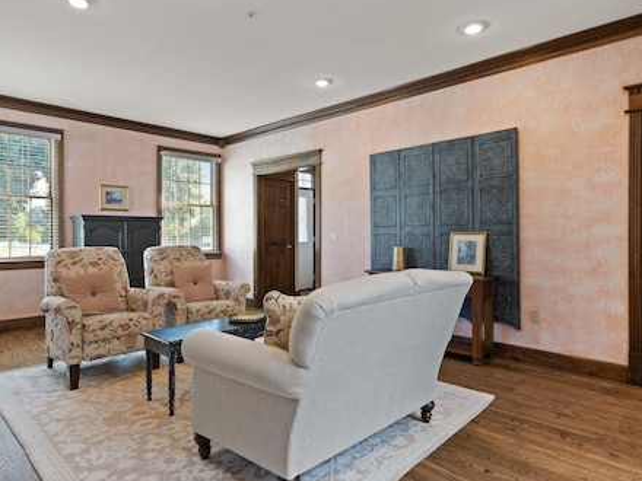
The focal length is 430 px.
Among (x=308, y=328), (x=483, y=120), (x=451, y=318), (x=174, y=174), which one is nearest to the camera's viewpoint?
(x=308, y=328)

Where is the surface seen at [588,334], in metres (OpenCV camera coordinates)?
(2.06, 0.72, 3.33)

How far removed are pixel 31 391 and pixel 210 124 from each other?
157 inches

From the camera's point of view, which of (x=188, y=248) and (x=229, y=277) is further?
(x=229, y=277)

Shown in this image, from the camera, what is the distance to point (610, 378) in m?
3.23

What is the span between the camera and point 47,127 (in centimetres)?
499

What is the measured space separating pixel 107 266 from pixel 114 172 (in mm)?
2271

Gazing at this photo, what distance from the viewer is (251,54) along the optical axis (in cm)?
360

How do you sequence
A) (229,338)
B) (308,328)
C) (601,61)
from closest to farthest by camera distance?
1. (308,328)
2. (229,338)
3. (601,61)

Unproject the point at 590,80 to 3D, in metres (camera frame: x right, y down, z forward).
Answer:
(2.06, -1.23, 3.28)

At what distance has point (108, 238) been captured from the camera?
16.7ft

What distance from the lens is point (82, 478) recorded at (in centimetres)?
197

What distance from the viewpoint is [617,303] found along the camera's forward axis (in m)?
3.19

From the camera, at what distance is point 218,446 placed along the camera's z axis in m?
2.28

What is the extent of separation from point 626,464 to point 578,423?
435 millimetres

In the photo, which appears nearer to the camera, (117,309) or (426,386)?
(426,386)

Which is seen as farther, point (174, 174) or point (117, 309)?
point (174, 174)

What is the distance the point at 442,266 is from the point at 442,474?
2317mm

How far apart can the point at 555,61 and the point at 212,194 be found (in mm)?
4940

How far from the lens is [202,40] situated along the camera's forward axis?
3306mm

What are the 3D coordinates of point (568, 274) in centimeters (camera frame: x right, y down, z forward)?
(196, 27, 342)

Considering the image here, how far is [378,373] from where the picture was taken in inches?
80.0

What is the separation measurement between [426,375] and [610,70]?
2.67 meters
